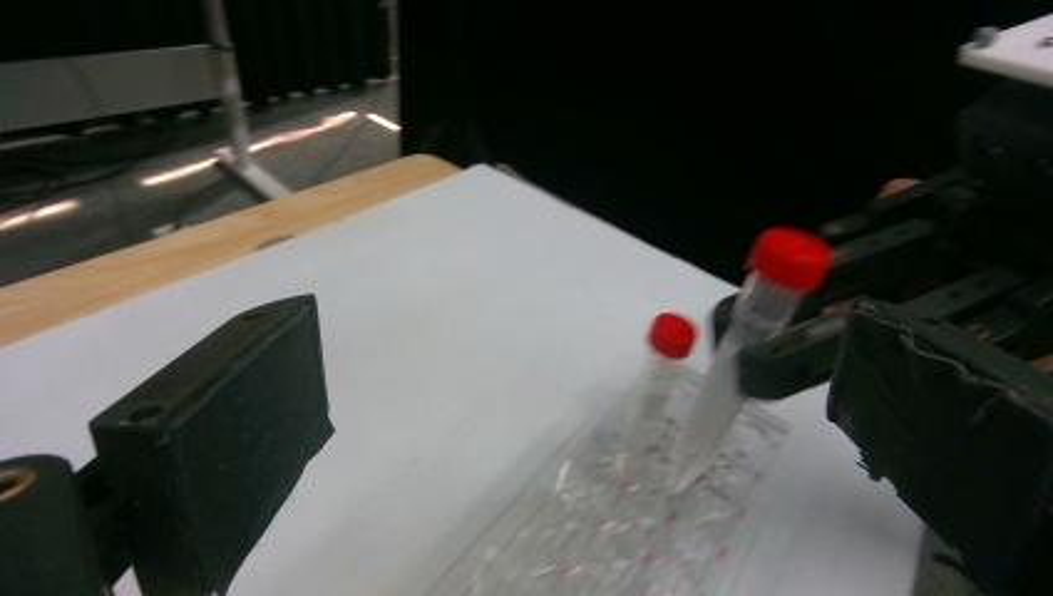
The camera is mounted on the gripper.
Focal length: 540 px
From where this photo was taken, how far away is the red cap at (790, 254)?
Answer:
Around 6.3 in.
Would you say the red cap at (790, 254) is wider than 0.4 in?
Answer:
Yes.
